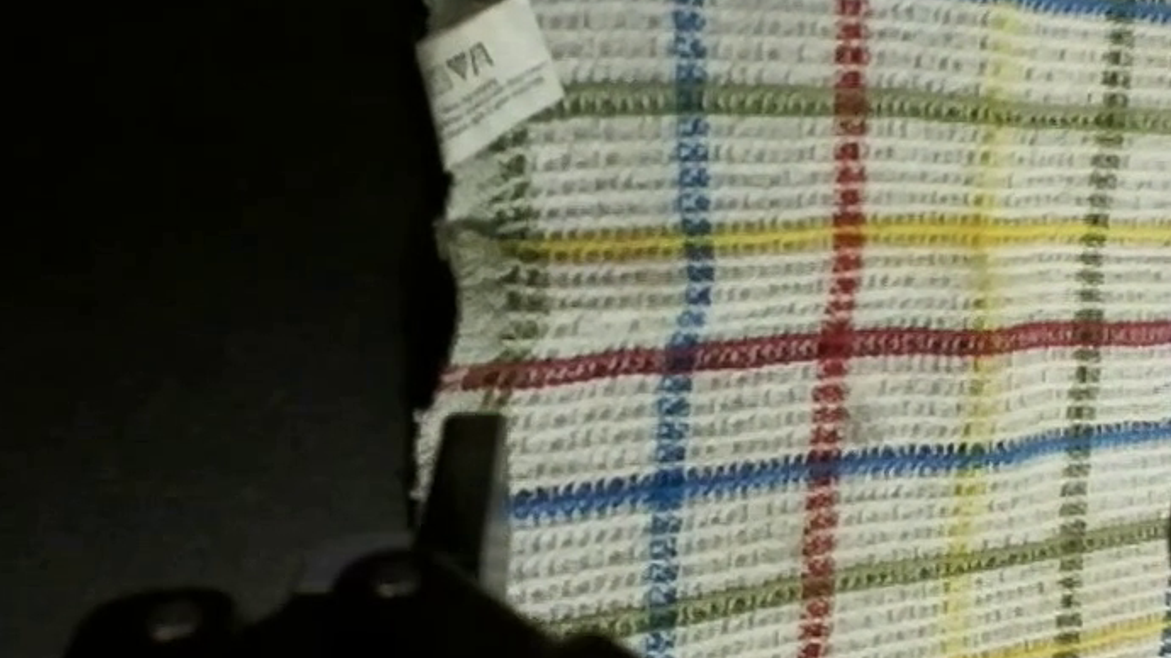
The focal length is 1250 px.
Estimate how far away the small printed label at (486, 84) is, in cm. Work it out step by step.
Physical size ≈ 2.2 cm
Endpoints: (454, 24), (511, 130)
Apparent size = √((511 - 454)² + (130 - 24)²) = 120 px
Depth = focal length × physical size / apparent size = 1250 × 2.2 / 120 = 22.9 cm
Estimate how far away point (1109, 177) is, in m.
0.316
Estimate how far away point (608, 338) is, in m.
0.252
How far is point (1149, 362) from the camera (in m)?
0.335
